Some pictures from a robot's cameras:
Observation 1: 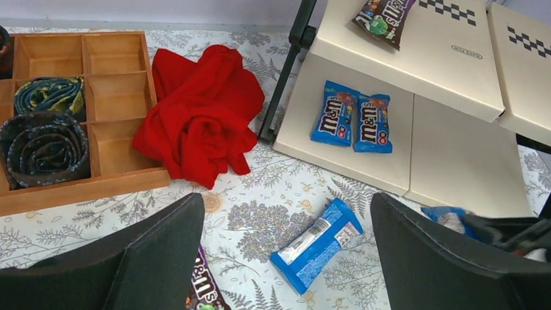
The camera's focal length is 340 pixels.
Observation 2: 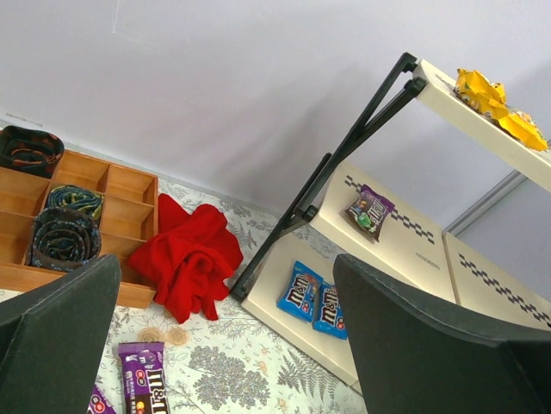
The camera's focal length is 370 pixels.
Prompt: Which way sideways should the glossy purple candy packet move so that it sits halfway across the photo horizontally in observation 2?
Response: right

